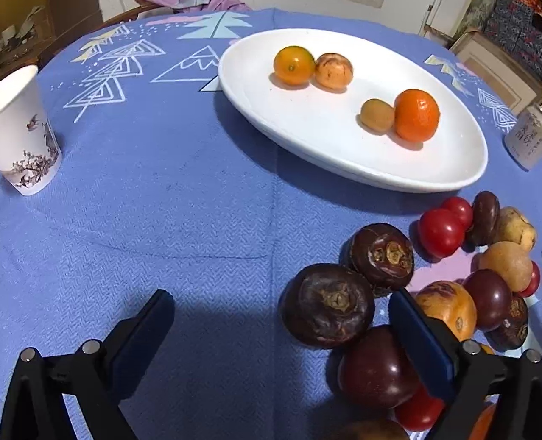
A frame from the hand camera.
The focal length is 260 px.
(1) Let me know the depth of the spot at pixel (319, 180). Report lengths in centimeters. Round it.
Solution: Looks like 17 centimeters.
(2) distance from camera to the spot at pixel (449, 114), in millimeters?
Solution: The depth is 220 millimeters.
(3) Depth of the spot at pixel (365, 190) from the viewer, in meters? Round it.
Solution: About 0.17 meters from the camera.
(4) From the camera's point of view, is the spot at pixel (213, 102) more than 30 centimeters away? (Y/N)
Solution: N
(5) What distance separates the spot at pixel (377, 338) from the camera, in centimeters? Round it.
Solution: 10 centimeters or so.
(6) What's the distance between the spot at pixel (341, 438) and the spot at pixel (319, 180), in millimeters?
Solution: About 152 millimeters, straight-line.
